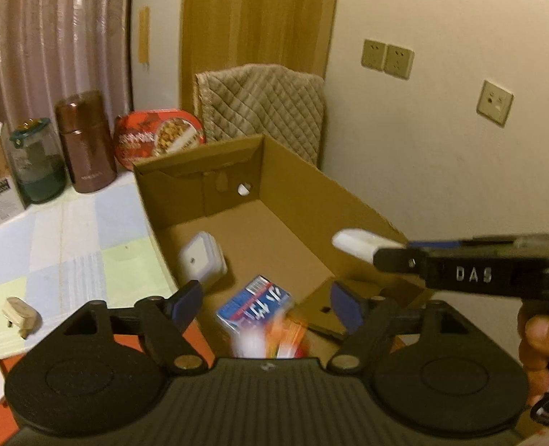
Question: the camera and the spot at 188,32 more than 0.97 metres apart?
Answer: no

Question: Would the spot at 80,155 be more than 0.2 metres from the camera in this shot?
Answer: yes

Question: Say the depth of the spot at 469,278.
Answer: 0.107 metres

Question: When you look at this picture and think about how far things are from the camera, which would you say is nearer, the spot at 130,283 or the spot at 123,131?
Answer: the spot at 130,283

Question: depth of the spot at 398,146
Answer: 0.714 metres

